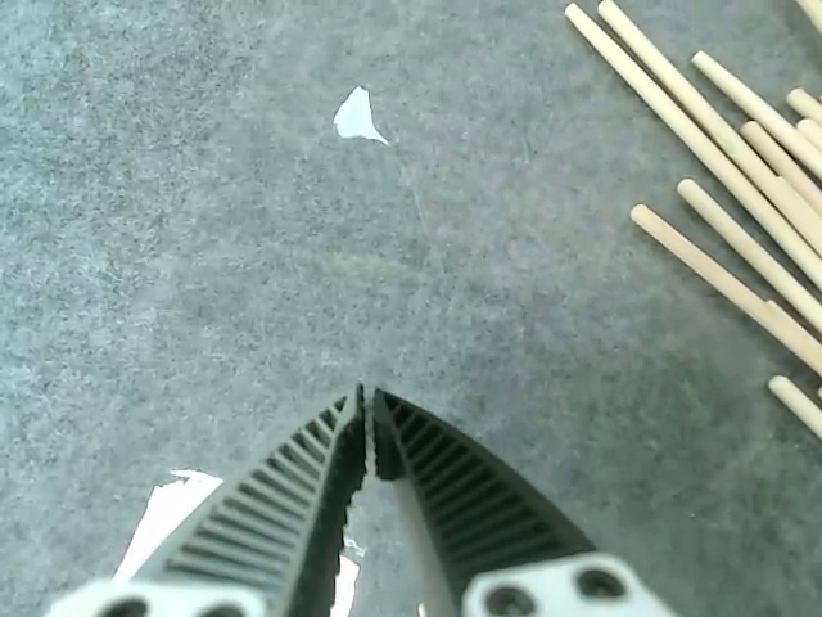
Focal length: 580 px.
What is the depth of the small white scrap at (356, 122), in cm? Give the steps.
Real size ~ 1.4 cm
Edges: (336, 130), (372, 116)
Size in the image = sqrt((372 - 336)**2 + (130 - 116)**2) = 39 px
Depth = focal length * real size / size in the image = 580 * 1.4 / 39 = 20.8 cm
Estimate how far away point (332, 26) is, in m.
0.213
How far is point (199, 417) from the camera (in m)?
0.189
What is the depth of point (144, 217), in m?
0.206
